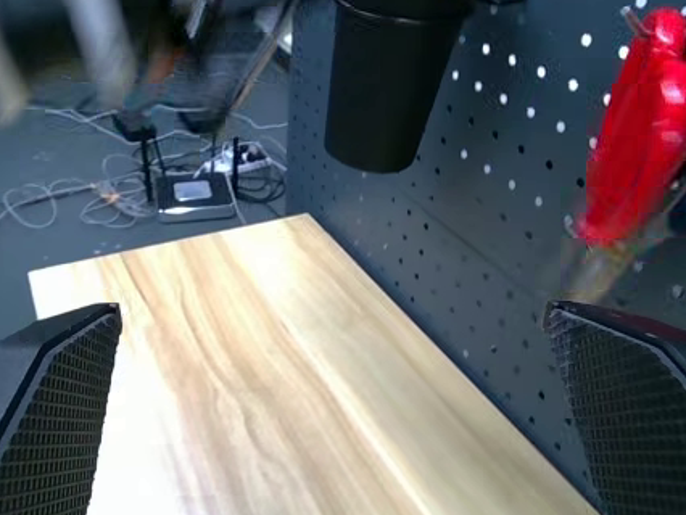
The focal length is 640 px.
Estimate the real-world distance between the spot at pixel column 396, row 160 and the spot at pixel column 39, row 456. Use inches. 13.4 in.
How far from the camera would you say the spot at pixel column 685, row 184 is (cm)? 28.2 cm.
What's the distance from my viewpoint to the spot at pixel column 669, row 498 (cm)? 7.9 cm.
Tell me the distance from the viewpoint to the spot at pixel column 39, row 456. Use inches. 2.7 in.
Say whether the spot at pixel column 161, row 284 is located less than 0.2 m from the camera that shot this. No.
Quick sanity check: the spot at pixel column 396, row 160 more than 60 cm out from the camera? No.
